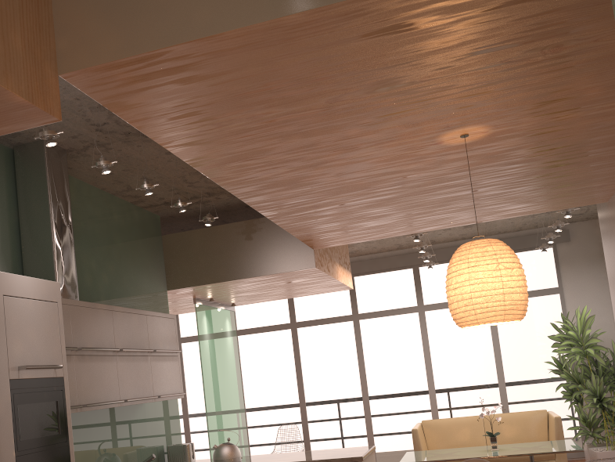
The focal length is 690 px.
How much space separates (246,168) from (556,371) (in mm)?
6942

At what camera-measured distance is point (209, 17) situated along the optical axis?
2479mm

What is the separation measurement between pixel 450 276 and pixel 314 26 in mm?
1672

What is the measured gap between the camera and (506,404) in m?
10.1

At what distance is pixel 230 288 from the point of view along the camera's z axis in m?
7.33

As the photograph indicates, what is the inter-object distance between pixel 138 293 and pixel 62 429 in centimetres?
279

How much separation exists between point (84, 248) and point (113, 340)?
37.9 inches

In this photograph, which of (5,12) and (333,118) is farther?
(333,118)

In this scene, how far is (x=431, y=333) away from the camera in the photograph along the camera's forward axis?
1058 centimetres

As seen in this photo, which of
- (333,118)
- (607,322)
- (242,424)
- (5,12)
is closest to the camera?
(5,12)

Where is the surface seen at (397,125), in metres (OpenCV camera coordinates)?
(0.45, -0.52, 3.59)

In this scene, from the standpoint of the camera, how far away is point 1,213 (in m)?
4.56

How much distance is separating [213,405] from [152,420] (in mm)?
1684

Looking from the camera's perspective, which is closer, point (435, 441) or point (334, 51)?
point (334, 51)

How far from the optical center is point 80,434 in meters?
4.94

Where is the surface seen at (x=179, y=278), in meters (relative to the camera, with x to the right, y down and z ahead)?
(-1.30, 0.48, 6.94)

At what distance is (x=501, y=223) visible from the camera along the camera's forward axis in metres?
9.79

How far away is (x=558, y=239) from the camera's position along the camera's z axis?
10.4m

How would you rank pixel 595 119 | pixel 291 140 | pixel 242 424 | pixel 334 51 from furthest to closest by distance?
pixel 242 424, pixel 595 119, pixel 291 140, pixel 334 51

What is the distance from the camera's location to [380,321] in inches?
425

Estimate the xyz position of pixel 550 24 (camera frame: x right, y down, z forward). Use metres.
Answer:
(0.90, -0.76, 2.74)

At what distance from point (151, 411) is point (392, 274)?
5.58 metres

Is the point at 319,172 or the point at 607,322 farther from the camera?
the point at 607,322
